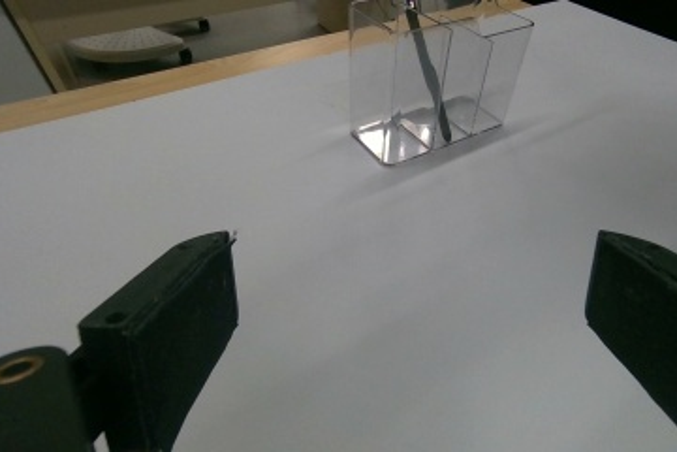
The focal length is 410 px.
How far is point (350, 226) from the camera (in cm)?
26.9
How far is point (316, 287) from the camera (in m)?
0.235
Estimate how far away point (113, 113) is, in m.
0.354
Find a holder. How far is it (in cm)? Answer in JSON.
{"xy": [437, 61], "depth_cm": 26.8}
